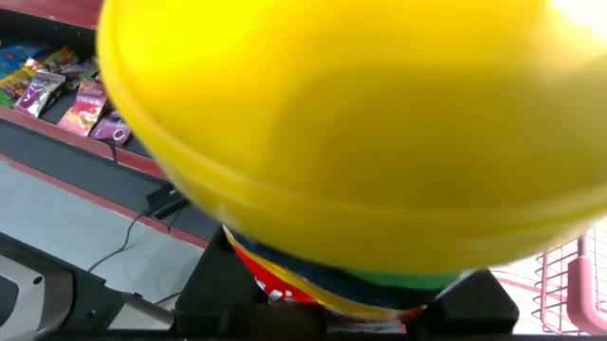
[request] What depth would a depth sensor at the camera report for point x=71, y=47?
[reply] 101.8 cm
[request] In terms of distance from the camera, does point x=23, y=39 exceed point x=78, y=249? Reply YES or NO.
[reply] NO
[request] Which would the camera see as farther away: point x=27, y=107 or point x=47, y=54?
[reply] Point x=47, y=54
